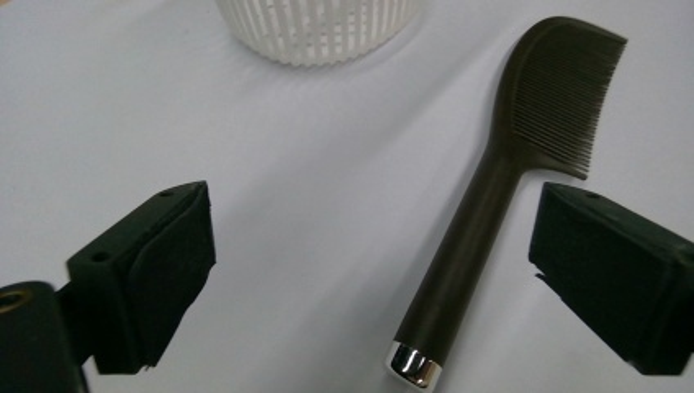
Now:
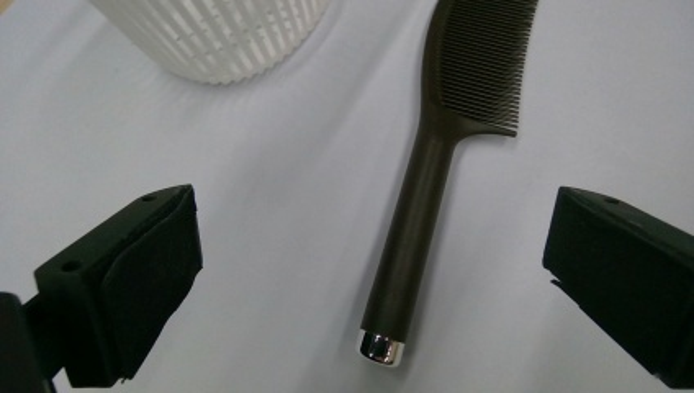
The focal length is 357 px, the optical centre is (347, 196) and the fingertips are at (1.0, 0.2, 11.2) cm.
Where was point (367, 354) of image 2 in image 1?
[399, 370]
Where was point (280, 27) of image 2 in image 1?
[358, 28]
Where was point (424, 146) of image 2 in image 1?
[492, 165]
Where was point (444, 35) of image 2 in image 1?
[523, 70]
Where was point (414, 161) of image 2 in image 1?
[478, 178]
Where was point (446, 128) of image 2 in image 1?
[515, 153]
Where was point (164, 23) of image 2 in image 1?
out of view
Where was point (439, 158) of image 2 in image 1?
[506, 180]
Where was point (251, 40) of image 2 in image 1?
[326, 33]
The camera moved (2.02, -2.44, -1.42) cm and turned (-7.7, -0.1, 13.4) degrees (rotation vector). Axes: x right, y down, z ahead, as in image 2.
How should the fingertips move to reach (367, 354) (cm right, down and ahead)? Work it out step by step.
In image 1: (399, 370)
Lens distortion: small
Without the rotation = (399, 370) rotated by (7.7, 0.1, -13.4) degrees = (429, 299)
Shift in x = 429 - 367 = 62 px
Pixels from centre = 429 - 347 = 82 px
Depth = (focal length * move right - pixels from centre * move ahead) / shift = (357 * 2.02 - 82 * (-1.42)) / 62 = (721.14 - (-116.44)) / 62 = 837.58 / 62 = 13.5 cm
Right of the camera = (x - centre x) * depth / focal length = (367 - 347) * 13.5 / 357 = 0.8 cm
Down from the camera = (y - centre y) * depth / focal length = (354 - 196) * 13.5 / 357 = 6.0 cm
Offset = (right, down, depth) - fingertips = (0.8, 6.0, 13.5) - (1.0, 0.2, 11.2) = (-0.2, 5.8, 2.3) cm
Between the fingers? no
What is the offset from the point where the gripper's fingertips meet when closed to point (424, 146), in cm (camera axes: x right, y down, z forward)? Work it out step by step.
In image 1: (492, 165)
Lens distortion: small
Without the rotation = (492, 165) rotated by (7.7, 0.1, -13.4) degrees = (480, 82)
Shift in y = 82 - 146 = -64 px
Pixels from centre = 82 - 196 = -114 px
Depth = (focal length * move down - pixels from centre * move ahead) / shift = (357 * (-2.44) - (-114) * (-1.42)) / (-64) = (-871.08 - 161.88) / (-64) = -1032.96 / (-64) = 16.1 cm
Right of the camera = (x - centre x) * depth / focal length = (424 - 347) * 16.1 / 357 = 3.5 cm
Down from the camera = (y - centre y) * depth / focal length = (146 - 196) * 16.1 / 357 = -2.3 cm
Offset = (right, down, depth) - fingertips = (3.5, -2.3, 16.1) - (1.0, 0.2, 11.2) = (2.5, -2.5, 4.9) cm
Between the fingers? no
